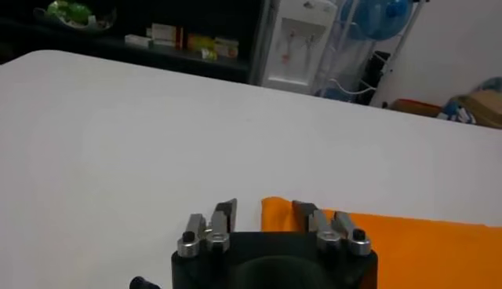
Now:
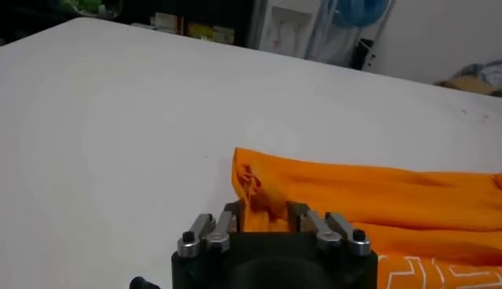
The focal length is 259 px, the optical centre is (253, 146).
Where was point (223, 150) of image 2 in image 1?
out of view
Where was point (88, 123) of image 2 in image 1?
out of view
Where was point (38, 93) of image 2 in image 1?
out of view
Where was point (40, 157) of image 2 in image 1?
out of view
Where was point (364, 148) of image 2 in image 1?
out of view
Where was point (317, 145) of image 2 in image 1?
out of view
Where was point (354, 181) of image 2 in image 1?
out of view
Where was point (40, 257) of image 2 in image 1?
out of view
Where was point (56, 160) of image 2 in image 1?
out of view
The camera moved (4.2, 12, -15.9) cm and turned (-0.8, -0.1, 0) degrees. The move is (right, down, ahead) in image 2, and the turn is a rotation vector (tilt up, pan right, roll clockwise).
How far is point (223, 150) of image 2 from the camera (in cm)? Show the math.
Match in image 1: out of view, so can't triangulate
Depth by eye ≈ 28.9 cm
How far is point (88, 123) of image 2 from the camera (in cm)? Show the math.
Match in image 1: out of view, so can't triangulate
Depth by eye ≈ 27.9 cm
